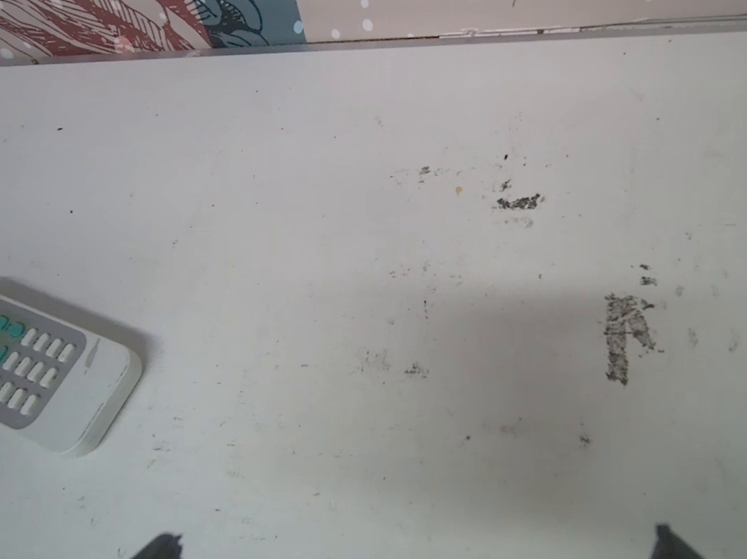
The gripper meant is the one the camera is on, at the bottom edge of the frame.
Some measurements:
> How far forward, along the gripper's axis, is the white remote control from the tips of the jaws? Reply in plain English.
It's 13.3 cm.
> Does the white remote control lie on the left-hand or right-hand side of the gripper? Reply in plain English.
Left, that's it.
